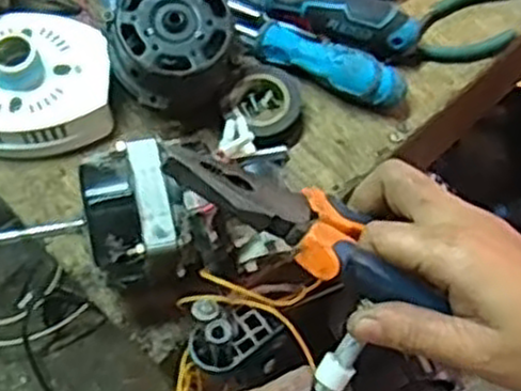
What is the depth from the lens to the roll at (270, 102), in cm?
57.3
